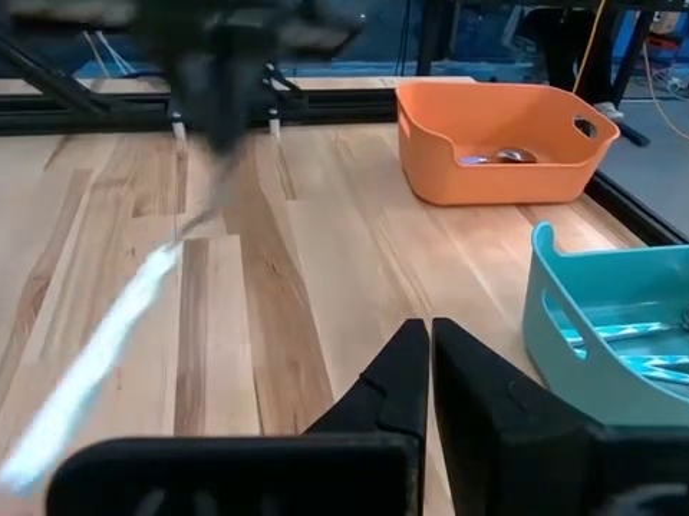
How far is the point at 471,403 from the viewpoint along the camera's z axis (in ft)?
0.22

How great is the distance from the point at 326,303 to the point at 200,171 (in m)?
0.23

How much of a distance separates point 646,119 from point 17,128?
3603 millimetres

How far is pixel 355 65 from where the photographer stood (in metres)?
3.43

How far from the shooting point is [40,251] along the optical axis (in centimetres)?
37.6

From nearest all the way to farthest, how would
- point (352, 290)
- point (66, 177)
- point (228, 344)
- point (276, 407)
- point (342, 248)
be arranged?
point (276, 407), point (228, 344), point (352, 290), point (342, 248), point (66, 177)

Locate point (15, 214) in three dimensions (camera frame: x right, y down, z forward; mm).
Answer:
(-275, -37, 413)

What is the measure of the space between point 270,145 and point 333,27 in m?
0.26

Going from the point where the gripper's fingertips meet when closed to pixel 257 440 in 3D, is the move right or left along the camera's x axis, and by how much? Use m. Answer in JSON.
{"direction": "left", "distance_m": 0.027}

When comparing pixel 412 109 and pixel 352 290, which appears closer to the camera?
pixel 352 290

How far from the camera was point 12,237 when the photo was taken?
1.275 ft

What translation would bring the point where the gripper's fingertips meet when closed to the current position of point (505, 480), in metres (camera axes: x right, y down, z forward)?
(-0.001, 0.008, -0.053)

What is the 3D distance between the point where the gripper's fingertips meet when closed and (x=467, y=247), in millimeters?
306

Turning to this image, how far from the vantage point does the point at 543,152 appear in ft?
1.73

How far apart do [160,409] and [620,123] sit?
11.093 ft

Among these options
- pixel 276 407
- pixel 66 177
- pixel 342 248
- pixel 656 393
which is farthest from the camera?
pixel 66 177

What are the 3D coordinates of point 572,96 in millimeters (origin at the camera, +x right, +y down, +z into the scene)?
(252, -179, 493)

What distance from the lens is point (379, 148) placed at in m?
0.55

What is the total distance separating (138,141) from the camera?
530mm

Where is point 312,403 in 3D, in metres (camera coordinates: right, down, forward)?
(-0.018, 0.085, 0.274)

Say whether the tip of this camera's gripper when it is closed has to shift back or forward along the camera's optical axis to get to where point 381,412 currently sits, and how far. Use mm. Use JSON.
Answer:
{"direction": "back", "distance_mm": 45}

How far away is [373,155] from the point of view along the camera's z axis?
0.53 meters

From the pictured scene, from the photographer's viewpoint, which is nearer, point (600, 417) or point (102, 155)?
point (600, 417)

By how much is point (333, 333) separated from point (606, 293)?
0.20 metres

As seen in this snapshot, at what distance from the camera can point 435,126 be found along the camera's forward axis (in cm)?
52.2

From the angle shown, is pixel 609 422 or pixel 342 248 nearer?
pixel 609 422

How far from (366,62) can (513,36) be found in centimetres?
104.5
